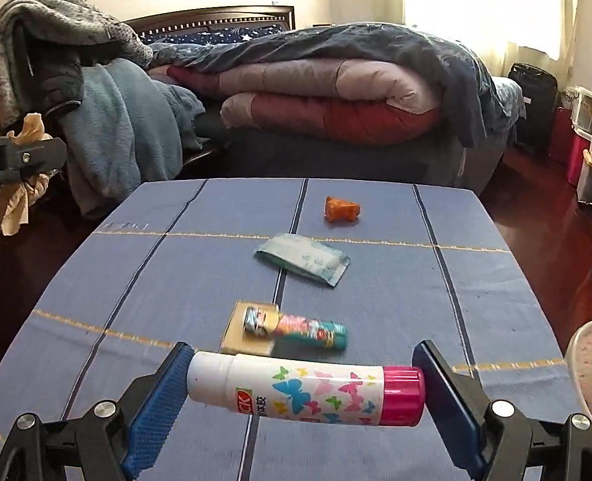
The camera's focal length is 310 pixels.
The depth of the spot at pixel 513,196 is 142.4 cm.
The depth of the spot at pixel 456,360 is 21.0 cm.
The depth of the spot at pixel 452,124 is 48.2 cm.
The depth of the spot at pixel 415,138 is 51.6 cm.
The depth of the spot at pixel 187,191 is 47.0 cm.
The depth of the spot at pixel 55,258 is 122.9 cm.
